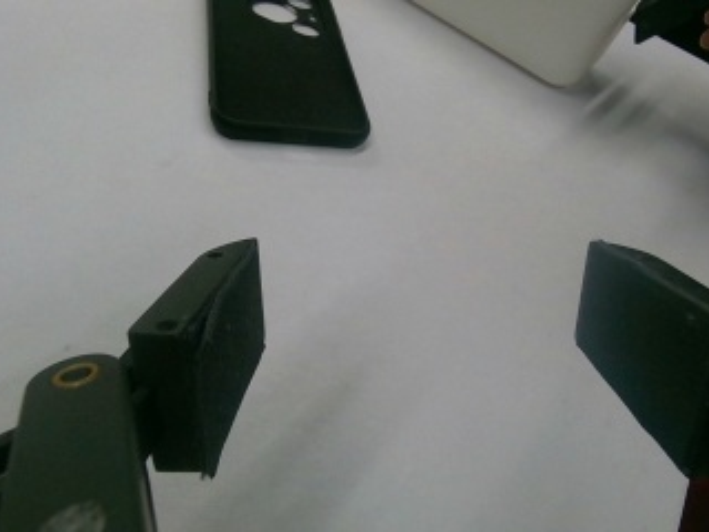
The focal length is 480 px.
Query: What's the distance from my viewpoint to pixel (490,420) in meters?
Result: 0.172m
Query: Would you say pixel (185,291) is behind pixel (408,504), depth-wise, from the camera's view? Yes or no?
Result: no
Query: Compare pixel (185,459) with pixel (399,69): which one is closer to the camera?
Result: pixel (185,459)
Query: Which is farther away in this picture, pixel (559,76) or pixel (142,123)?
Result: pixel (559,76)
